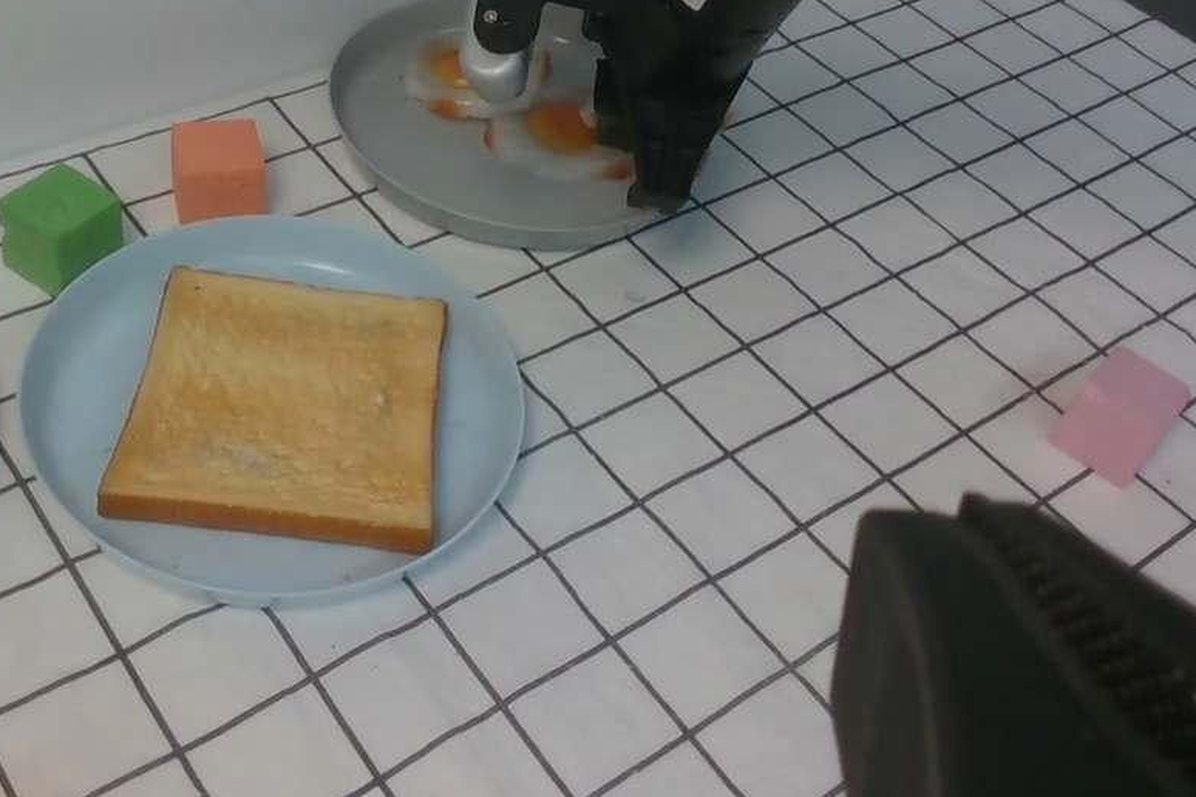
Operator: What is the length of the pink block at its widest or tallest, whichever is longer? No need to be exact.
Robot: 5 centimeters
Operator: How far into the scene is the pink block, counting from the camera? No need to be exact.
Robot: 55 centimeters
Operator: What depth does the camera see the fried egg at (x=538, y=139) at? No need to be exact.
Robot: 67 centimeters
